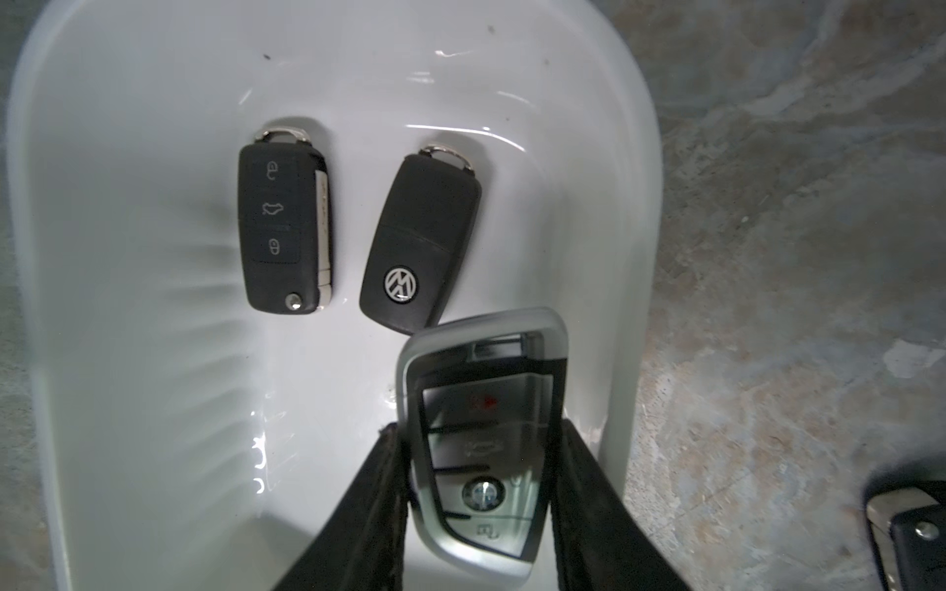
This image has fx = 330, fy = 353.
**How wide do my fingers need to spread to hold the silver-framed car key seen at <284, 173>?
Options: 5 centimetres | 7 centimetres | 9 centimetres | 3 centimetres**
3 centimetres

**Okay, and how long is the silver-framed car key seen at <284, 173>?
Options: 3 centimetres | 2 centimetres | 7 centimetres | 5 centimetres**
7 centimetres

